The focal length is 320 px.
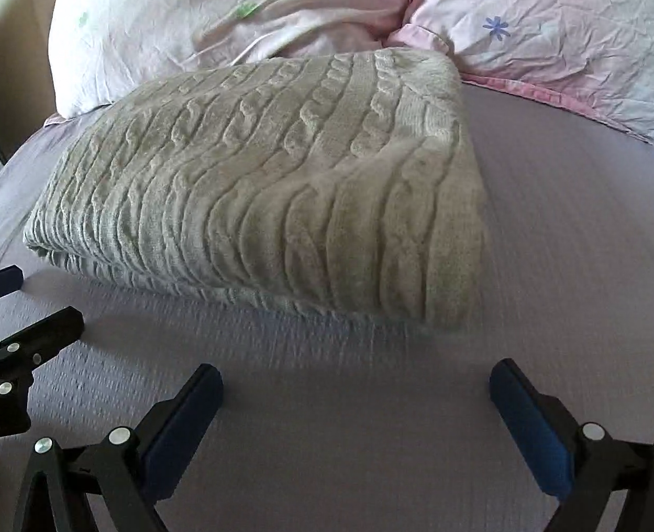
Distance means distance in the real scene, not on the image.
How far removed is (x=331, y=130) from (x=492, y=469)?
0.464 feet

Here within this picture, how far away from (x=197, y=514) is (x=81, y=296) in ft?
0.424

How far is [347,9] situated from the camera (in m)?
0.237

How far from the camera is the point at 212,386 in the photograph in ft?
0.333

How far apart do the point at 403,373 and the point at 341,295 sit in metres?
0.043

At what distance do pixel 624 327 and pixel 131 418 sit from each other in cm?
22.4

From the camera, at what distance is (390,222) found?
83 mm

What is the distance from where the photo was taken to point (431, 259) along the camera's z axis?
80 mm

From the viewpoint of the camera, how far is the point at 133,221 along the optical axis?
0.342ft

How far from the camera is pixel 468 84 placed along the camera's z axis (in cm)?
26.0

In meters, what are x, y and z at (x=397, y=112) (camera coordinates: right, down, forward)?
(0.030, -0.068, 0.129)

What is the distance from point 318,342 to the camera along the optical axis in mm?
120

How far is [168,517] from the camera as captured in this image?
0.081 meters

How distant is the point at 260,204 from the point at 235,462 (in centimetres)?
8.7

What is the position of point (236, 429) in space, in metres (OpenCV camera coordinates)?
(-0.033, 0.058, 0.102)

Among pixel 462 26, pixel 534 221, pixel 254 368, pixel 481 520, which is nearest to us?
pixel 481 520

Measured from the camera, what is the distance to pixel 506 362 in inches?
3.73

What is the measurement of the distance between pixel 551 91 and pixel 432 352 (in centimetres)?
31.3

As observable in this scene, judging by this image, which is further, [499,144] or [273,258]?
[499,144]

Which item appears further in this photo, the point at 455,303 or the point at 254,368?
the point at 254,368

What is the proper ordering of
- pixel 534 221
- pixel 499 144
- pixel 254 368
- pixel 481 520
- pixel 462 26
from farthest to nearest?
1. pixel 462 26
2. pixel 499 144
3. pixel 534 221
4. pixel 254 368
5. pixel 481 520

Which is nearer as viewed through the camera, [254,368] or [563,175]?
[254,368]

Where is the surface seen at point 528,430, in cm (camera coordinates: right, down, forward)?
(5.7, 4.7, 7.1)
